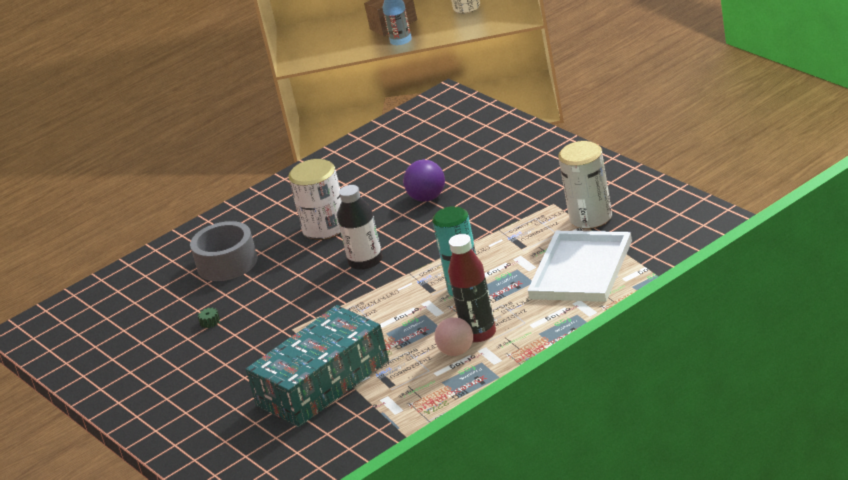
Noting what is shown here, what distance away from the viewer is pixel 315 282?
3286 millimetres

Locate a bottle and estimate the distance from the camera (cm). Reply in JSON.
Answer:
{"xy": [470, 289], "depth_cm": 302.5}

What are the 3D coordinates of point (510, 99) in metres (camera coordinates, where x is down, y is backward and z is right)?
(-0.336, -5.134, 0.207)

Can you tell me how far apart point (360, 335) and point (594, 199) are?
45.2 centimetres

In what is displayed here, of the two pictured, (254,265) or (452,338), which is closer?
(452,338)

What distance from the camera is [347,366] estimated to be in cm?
301.6

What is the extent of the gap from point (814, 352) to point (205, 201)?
2.27 m

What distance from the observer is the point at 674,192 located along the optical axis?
3.31 m

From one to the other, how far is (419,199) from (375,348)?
423 mm

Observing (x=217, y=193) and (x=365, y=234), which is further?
(x=217, y=193)

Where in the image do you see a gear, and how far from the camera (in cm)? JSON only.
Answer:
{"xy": [208, 318], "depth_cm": 322.7}

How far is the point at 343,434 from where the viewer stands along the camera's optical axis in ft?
9.68

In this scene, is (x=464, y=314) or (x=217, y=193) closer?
(x=464, y=314)

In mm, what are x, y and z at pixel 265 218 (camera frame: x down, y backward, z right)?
(-35, -3475, -257)

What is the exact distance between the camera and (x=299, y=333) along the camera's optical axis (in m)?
3.06

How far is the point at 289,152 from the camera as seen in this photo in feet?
16.84

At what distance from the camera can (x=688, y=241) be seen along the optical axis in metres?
3.19

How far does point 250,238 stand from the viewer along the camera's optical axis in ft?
10.98

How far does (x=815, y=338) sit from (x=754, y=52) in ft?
7.19
